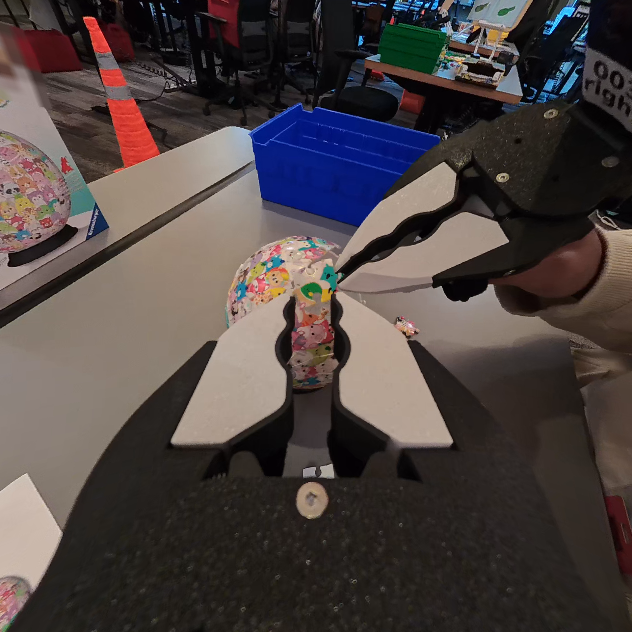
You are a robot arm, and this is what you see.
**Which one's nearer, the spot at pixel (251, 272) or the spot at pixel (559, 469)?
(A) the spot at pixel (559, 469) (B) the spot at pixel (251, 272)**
B

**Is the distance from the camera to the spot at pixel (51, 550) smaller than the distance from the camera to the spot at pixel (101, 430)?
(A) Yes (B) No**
A

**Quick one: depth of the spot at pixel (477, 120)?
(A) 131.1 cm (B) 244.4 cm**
B

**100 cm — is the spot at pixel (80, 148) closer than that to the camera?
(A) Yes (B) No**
B

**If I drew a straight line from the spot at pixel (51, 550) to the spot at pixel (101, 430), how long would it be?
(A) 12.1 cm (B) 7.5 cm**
B

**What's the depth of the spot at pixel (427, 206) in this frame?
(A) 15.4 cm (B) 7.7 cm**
A

